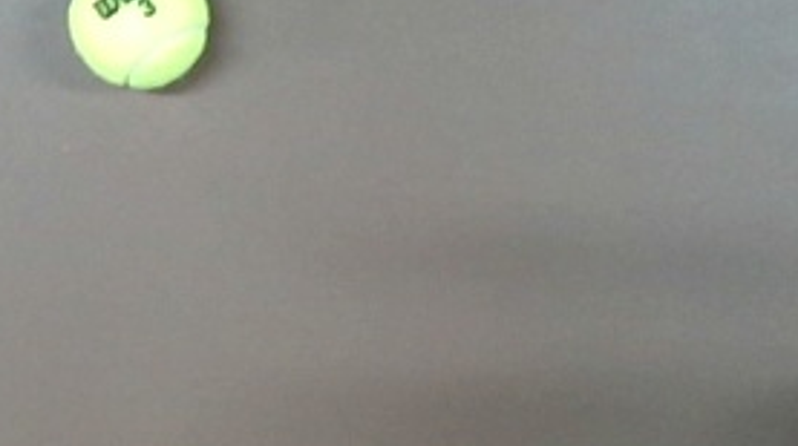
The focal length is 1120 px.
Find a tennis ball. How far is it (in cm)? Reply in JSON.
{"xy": [139, 18], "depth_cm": 53.2}
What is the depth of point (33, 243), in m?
0.612
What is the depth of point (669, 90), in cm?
60.4
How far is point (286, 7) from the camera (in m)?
0.591
